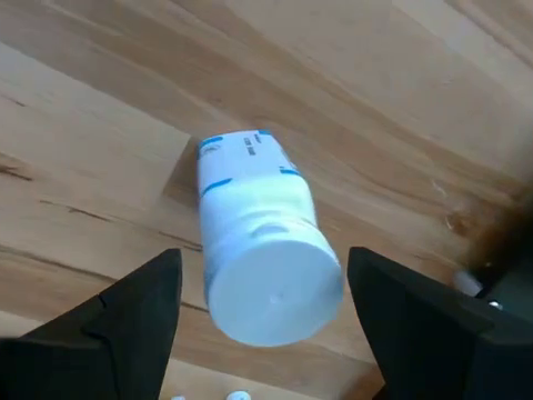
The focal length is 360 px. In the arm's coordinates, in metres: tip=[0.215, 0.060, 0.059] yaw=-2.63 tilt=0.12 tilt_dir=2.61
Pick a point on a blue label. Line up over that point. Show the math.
Blue label: at (218, 183)
Going straight down, the gripper lands at: (272, 262)
Error right in the picture ≈ -0.016 m
Error up in the picture ≈ 0.017 m
Picture right, in the arm's axes = (cos(yaw), sin(yaw)) = (cos(-2.63), sin(-2.63)) = (-0.872, -0.490)
Picture up, in the arm's axes = (-sin(yaw), cos(yaw)) = (0.490, -0.872)
Move = error right · picture right + error up · picture up = -0.016 · (-0.872, -0.490) + 0.017 · (0.490, -0.872) = (0.022, -0.007) m
Goal = tip + move = (0.215, 0.060) + (0.022, -0.007) = (0.237, 0.053) m
Distance to move = √(0.022² + (-0.007)²) = 0.023 m
Lined up before the move (within 0.02 m)? 0.023 ≥ 0.02, so no
